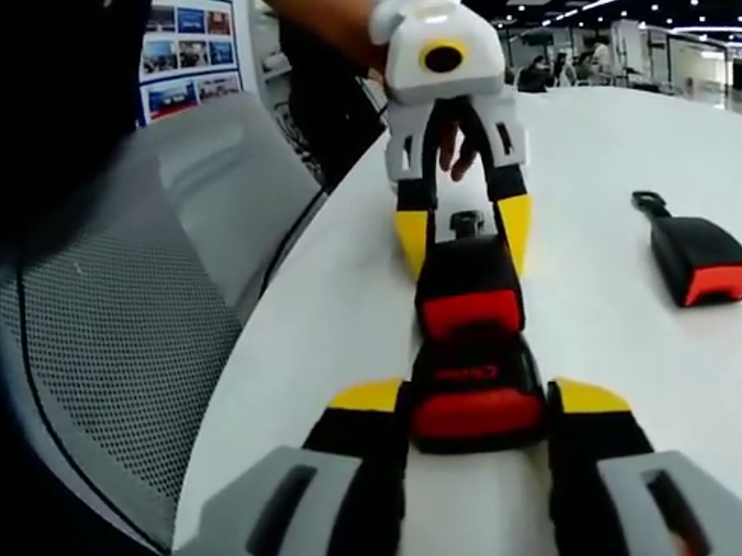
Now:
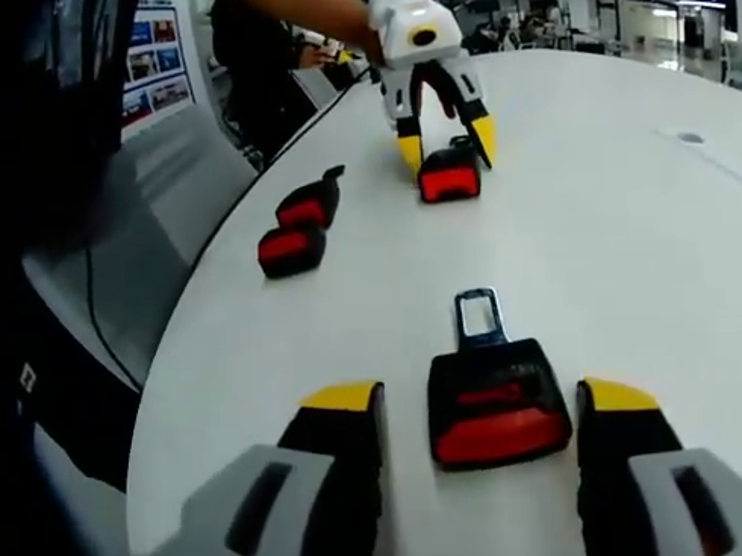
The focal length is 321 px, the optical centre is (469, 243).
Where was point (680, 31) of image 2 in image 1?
[728, 73]
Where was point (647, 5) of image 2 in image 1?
[696, 46]
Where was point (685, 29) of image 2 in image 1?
[733, 72]
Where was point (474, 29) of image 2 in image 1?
[530, 63]
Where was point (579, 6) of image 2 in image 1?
[632, 45]
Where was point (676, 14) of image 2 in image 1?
[724, 56]
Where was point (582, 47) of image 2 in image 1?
[638, 87]
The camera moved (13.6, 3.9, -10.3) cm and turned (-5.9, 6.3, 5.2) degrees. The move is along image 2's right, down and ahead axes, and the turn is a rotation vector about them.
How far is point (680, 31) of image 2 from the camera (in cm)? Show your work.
Match in image 1: (728, 73)
Lens distortion: too large to triangulate
Depth ≈ 399.9 cm
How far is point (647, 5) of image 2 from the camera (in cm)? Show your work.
Match in image 1: (696, 46)
Lens distortion: too large to triangulate
Depth ≈ 408.6 cm
